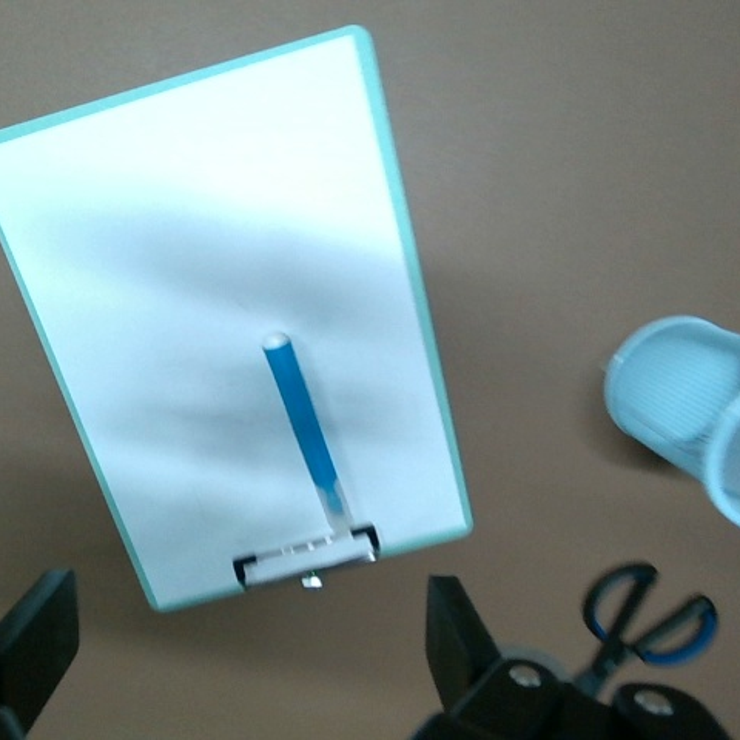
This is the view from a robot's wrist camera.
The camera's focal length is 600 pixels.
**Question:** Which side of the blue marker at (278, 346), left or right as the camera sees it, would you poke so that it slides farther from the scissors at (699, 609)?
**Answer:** Right.

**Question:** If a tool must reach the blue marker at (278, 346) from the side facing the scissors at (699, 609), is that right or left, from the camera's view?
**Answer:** Right.

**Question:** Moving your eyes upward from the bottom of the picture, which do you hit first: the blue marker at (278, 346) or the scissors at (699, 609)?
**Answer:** The scissors.

